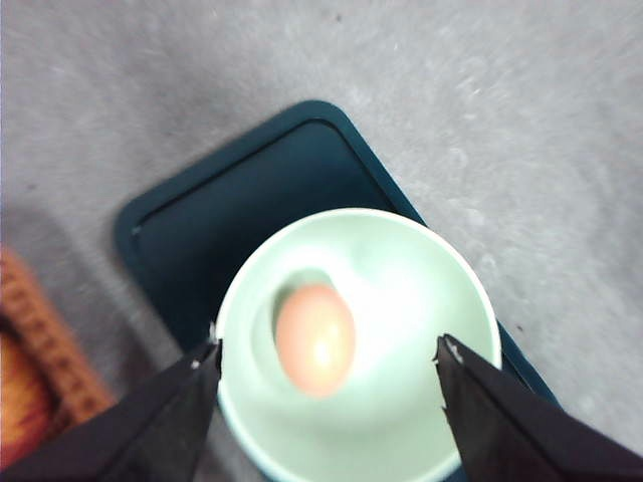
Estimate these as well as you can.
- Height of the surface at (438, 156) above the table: 0 mm
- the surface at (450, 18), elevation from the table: 0 mm
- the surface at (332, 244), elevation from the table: 36 mm
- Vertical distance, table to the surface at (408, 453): 43 mm
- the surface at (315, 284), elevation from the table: 20 mm
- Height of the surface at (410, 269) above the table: 34 mm
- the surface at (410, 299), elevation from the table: 23 mm
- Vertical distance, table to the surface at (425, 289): 31 mm
